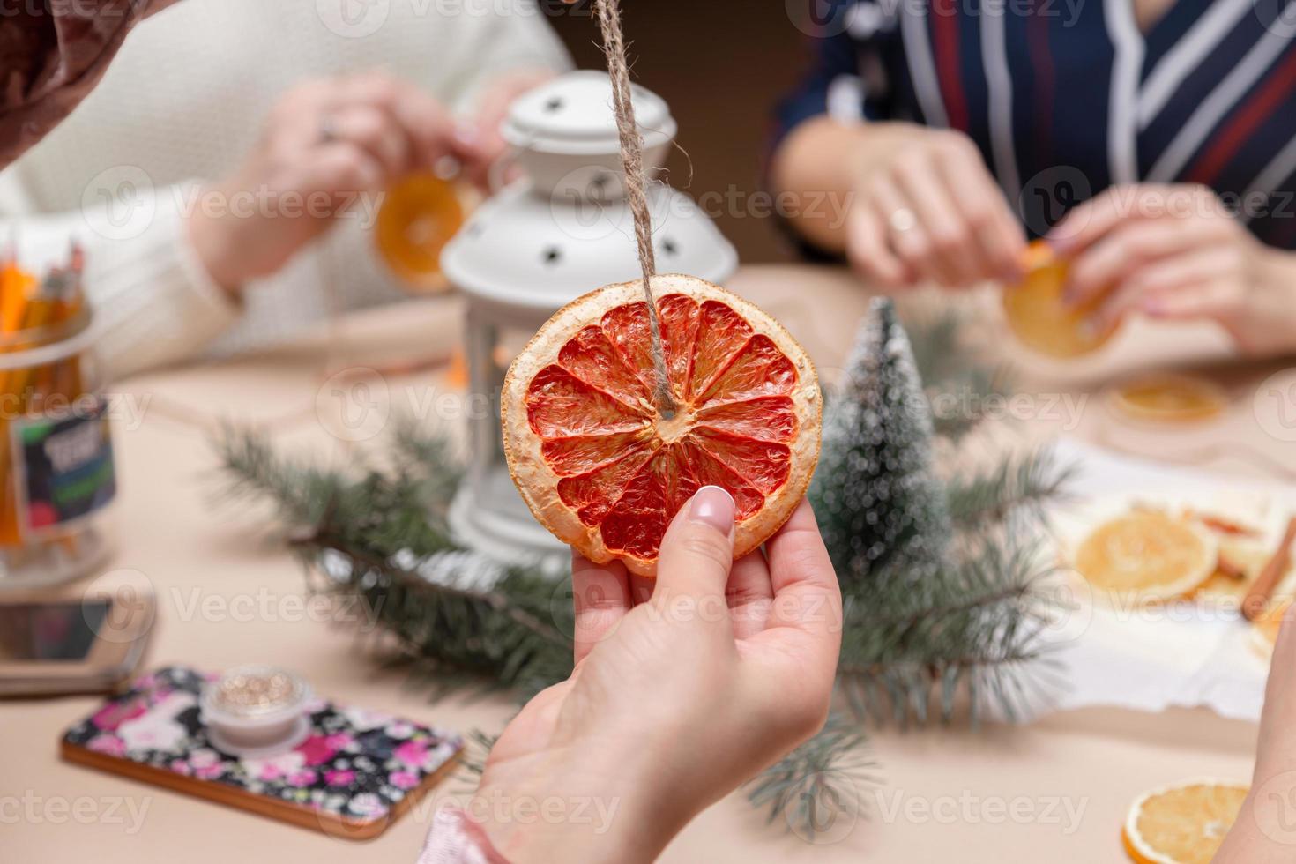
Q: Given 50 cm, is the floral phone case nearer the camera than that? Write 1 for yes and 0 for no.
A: 0
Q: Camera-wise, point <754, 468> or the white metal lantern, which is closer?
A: Point <754, 468>.
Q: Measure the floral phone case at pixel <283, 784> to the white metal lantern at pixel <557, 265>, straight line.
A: 24.7 cm.
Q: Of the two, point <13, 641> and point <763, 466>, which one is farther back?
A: Point <13, 641>.
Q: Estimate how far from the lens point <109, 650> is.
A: 77.8 cm.
